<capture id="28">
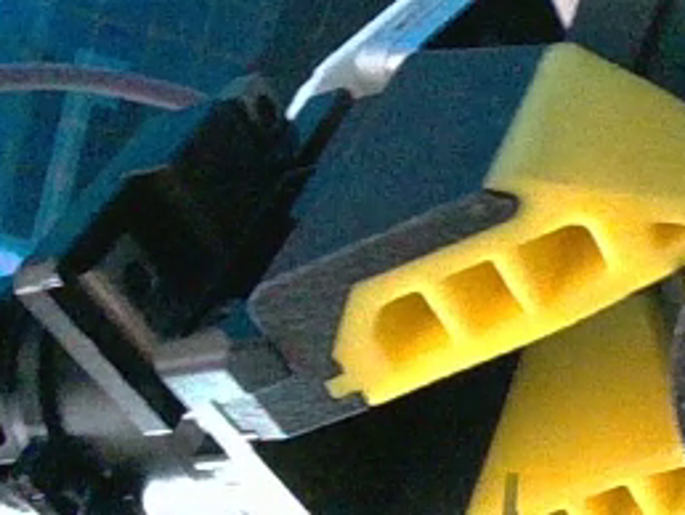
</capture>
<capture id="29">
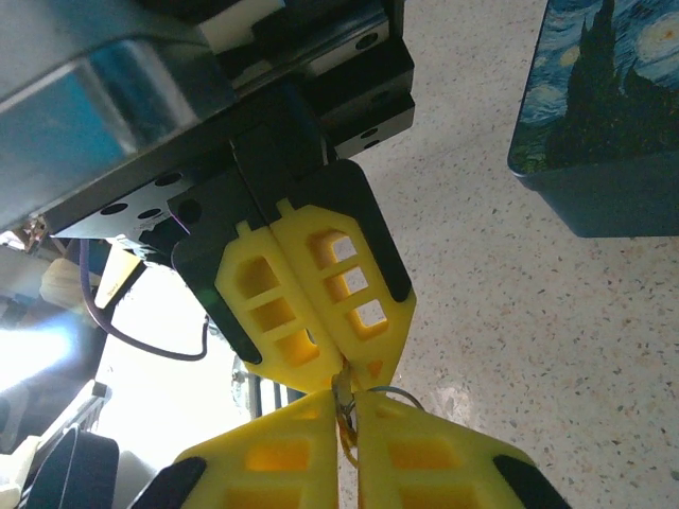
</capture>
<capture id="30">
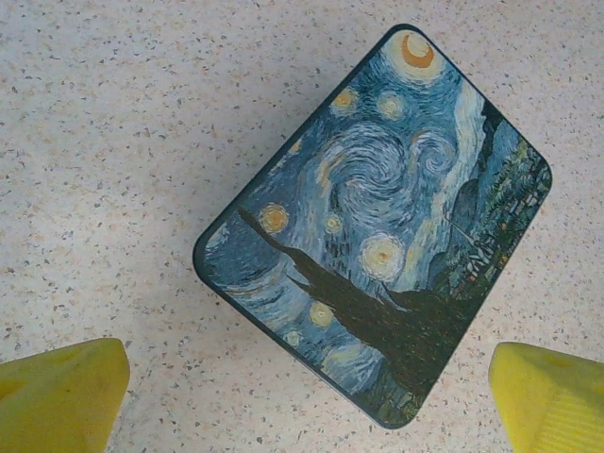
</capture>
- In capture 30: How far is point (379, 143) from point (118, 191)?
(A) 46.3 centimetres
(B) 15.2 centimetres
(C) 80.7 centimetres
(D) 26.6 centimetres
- (B)
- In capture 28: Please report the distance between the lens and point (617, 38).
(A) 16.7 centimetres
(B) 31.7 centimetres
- (A)
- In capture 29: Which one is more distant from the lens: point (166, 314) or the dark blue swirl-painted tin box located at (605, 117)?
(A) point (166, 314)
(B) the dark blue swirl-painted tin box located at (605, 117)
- (A)
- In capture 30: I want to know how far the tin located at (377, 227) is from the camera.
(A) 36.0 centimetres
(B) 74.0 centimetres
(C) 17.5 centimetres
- (C)
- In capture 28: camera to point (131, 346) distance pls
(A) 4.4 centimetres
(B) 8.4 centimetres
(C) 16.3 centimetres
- (C)
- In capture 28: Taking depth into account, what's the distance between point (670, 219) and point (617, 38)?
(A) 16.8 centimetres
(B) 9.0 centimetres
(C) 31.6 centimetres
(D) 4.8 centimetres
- (D)
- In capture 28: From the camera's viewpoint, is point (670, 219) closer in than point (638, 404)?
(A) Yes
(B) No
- (A)
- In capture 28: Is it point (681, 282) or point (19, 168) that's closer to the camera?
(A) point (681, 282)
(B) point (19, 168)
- (A)
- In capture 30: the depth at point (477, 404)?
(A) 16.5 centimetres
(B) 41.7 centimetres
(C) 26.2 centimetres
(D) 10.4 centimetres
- (C)
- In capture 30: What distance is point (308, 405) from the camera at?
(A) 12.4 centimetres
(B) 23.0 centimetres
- (B)
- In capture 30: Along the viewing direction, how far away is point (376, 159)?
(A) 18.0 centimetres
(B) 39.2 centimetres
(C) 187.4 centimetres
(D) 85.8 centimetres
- (A)
